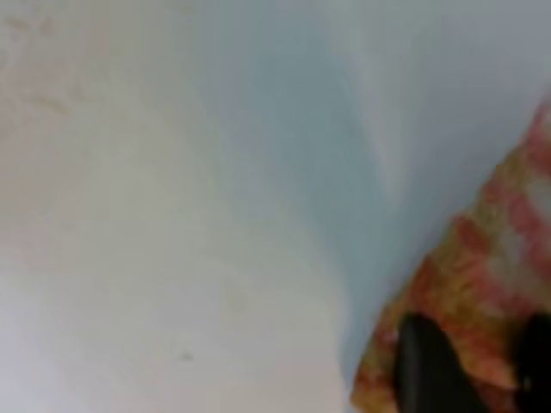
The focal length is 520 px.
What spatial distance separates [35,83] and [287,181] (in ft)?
0.224

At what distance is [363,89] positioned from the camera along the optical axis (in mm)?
129

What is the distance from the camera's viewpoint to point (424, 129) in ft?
0.419

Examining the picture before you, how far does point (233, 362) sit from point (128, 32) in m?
0.089

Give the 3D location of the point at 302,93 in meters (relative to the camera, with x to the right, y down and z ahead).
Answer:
(0.009, -0.032, 0.130)

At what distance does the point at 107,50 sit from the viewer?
132 mm

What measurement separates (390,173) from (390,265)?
0.023m

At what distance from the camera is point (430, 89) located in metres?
0.126

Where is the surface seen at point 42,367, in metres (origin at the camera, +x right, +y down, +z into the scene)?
(-0.060, 0.040, 0.143)

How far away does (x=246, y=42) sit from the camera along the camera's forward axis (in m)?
0.130

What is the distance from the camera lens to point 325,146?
0.131 meters

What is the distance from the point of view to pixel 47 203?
0.137 meters

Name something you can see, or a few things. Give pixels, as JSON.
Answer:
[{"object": "rag", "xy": [491, 275]}]

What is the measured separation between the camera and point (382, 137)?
12.9 centimetres

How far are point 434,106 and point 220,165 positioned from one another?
2.13 inches
